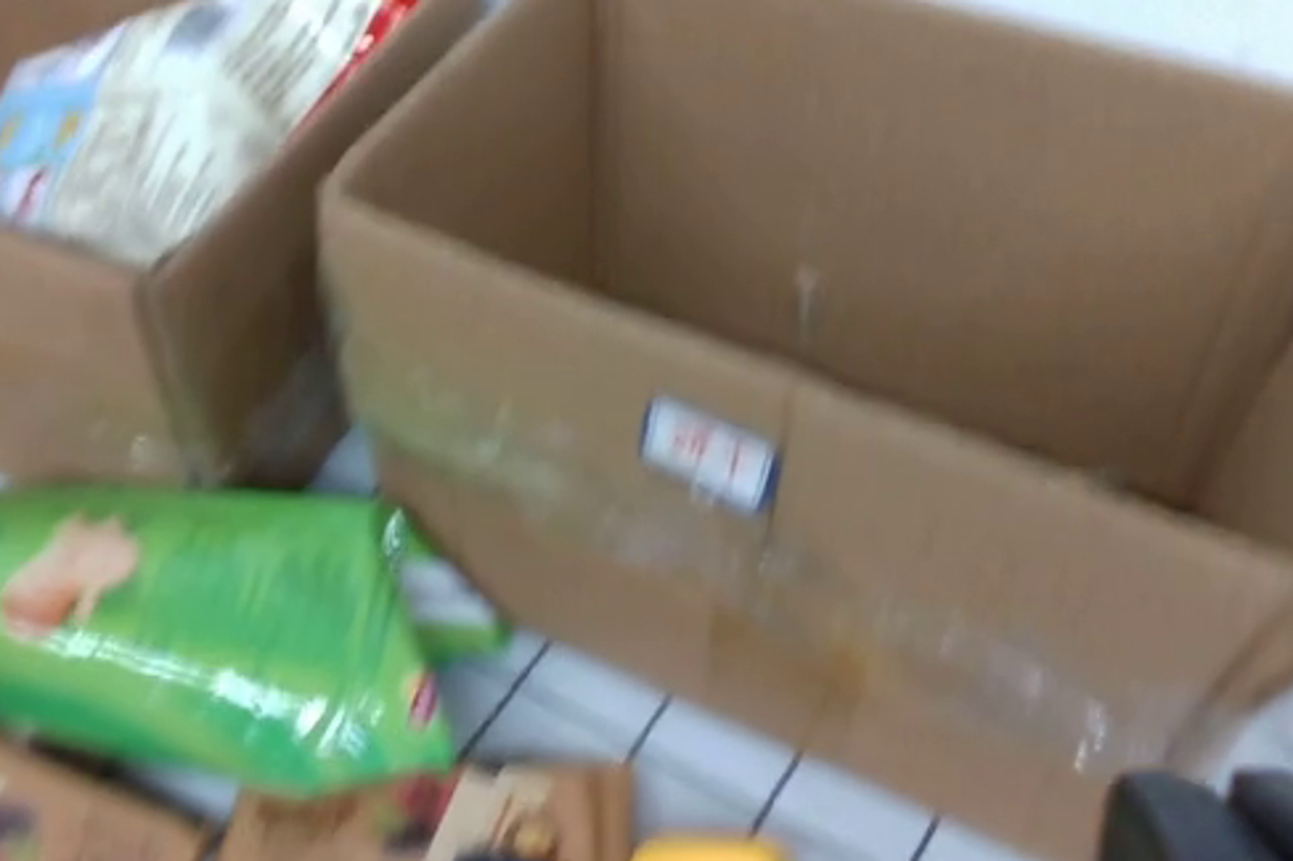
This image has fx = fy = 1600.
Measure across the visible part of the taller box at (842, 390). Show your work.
True span ≈ 23.6 cm
Edge pixels: (760, 725), (936, 7)
Span in pixels = sqrt((936 - 760)^2 + (725 - 7)^2) = 739 px
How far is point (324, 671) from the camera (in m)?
0.490
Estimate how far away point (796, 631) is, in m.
0.477
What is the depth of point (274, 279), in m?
0.531
